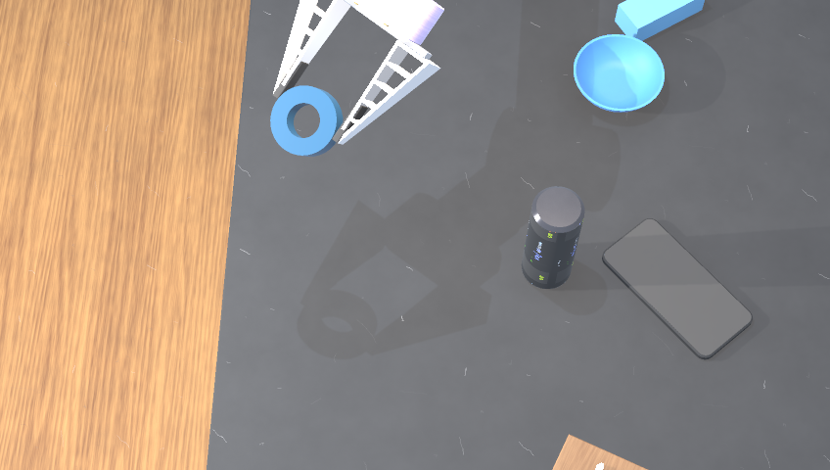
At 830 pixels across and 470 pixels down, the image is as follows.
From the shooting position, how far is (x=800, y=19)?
2035mm

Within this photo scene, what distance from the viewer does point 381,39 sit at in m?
2.004

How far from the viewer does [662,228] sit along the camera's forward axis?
6.200ft

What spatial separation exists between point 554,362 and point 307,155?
38.8 centimetres

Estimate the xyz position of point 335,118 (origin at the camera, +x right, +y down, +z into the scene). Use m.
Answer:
(-0.072, -0.105, 1.590)

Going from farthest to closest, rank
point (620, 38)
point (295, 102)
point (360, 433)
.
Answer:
1. point (620, 38)
2. point (360, 433)
3. point (295, 102)

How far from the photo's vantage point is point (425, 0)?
5.101 feet

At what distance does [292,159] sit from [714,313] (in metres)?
0.484

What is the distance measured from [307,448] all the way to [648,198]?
1.531 ft

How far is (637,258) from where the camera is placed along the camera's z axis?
187.2 cm

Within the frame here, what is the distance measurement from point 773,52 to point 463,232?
43.1cm

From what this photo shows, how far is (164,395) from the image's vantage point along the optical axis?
8.008 ft

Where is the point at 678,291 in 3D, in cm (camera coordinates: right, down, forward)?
(27.8, 5.9, 185.5)

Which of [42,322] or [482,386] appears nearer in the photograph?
[482,386]

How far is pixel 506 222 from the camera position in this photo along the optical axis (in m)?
1.897

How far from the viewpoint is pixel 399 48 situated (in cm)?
157.4

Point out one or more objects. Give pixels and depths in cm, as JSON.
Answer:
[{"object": "bowl", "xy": [619, 72], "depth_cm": 198.8}, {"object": "can", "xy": [552, 237], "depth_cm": 175.5}]
